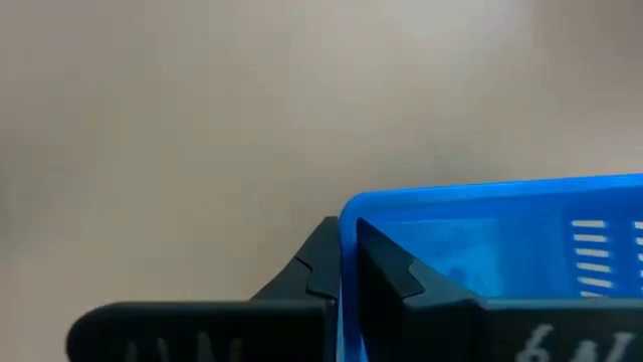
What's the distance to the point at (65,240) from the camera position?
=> 16.2 cm
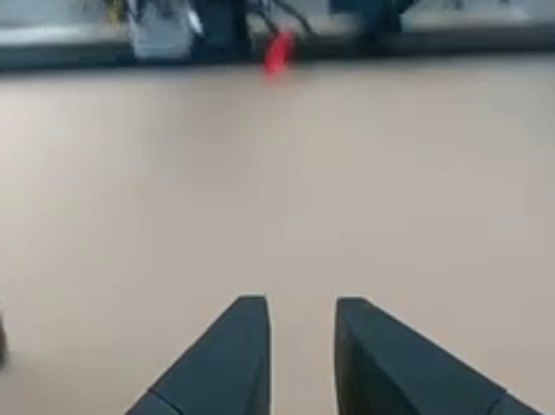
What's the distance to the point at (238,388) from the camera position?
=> 7.6 cm
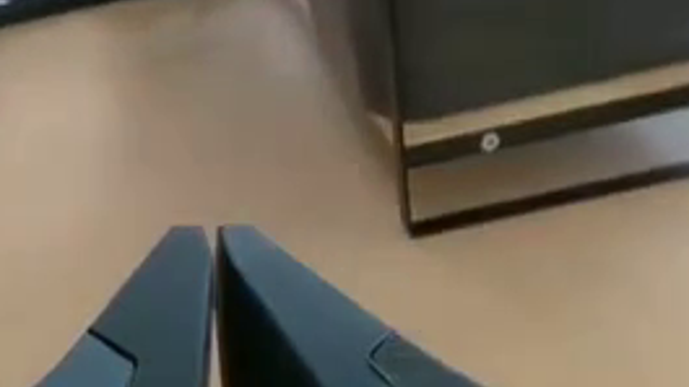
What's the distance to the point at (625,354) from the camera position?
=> 31.5 cm
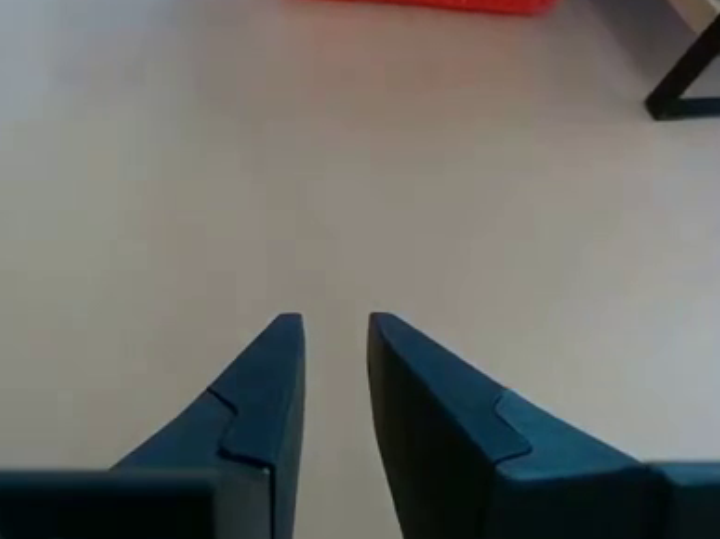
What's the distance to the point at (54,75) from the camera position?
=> 20.6 cm
